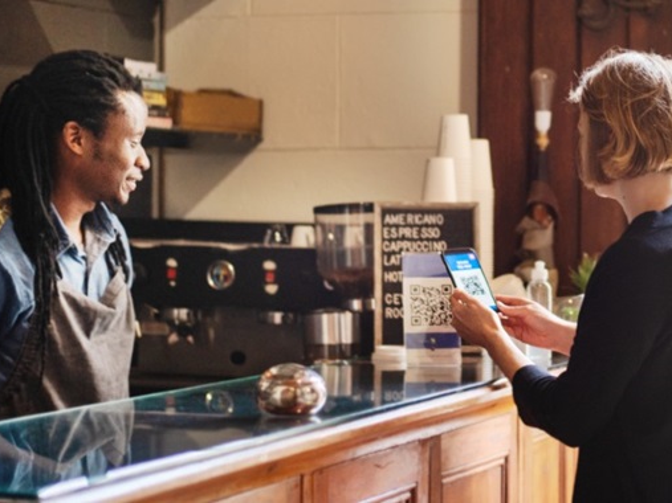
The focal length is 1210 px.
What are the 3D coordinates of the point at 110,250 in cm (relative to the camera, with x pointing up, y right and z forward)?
(0, -51, 276)

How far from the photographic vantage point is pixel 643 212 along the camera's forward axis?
2027mm

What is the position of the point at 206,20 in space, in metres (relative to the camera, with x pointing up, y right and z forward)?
(0.86, -0.48, 4.51)

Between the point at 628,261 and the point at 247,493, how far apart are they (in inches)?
27.3

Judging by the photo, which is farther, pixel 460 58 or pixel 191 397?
pixel 460 58

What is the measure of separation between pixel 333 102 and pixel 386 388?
211 cm

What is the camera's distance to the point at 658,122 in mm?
1993

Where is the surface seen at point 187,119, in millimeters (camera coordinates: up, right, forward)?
(446, -502, 4103)

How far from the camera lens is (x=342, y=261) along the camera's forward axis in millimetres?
3432

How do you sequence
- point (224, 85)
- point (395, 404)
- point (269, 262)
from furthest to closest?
point (224, 85) → point (269, 262) → point (395, 404)

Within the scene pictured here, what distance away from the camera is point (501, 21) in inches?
164

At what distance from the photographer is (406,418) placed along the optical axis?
7.06 ft

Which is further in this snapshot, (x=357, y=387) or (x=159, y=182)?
(x=159, y=182)

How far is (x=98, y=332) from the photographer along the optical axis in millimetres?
2556

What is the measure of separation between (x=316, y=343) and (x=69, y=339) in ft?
3.22

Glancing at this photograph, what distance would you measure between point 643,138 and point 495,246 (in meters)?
2.22

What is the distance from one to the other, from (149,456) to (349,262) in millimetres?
1845

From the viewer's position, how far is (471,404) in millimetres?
2420

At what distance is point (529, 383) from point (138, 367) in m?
2.07

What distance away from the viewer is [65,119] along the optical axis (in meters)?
2.63

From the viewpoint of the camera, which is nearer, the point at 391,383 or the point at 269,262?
the point at 391,383

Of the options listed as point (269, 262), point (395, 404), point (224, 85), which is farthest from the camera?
point (224, 85)

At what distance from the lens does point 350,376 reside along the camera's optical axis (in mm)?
2658
